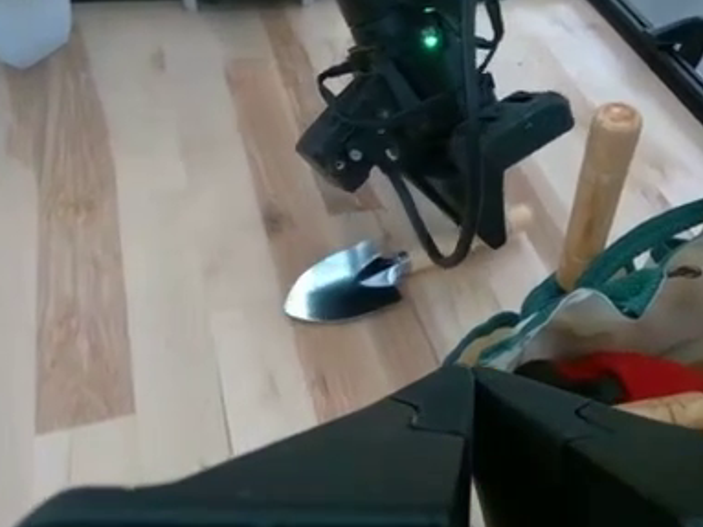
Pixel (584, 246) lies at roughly 24.2 centimetres from the camera.
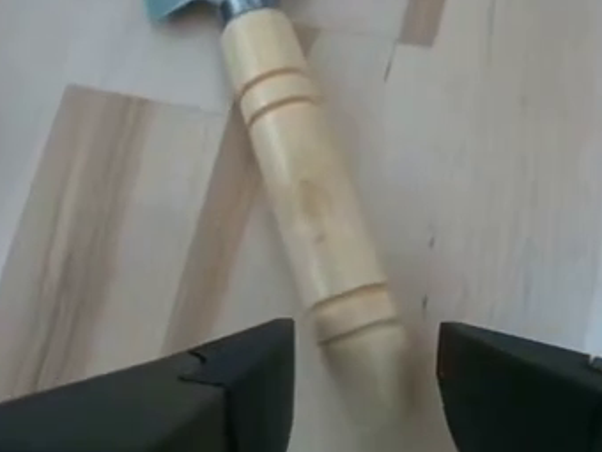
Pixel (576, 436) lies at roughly 6.4 centimetres from the camera.
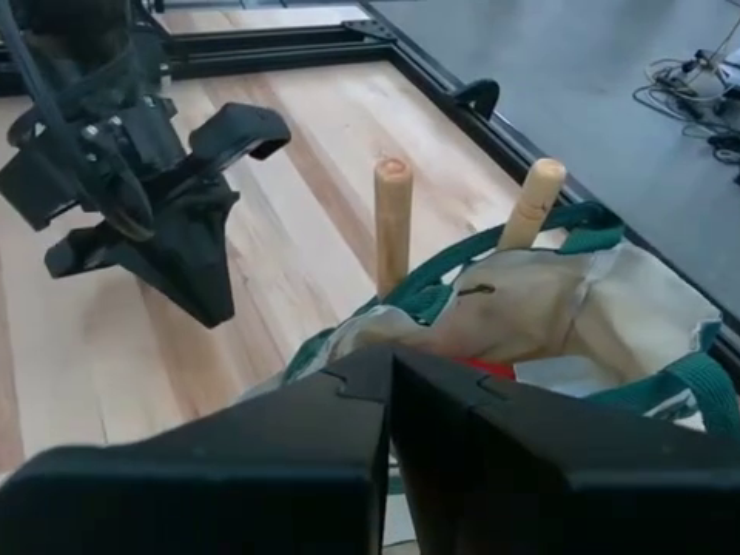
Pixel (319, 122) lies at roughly 57.1 centimetres from the camera.
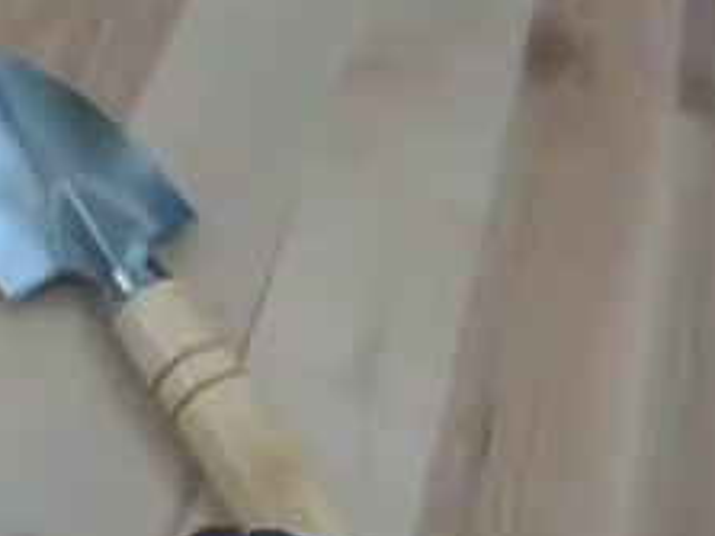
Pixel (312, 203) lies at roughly 24.8 centimetres from the camera.
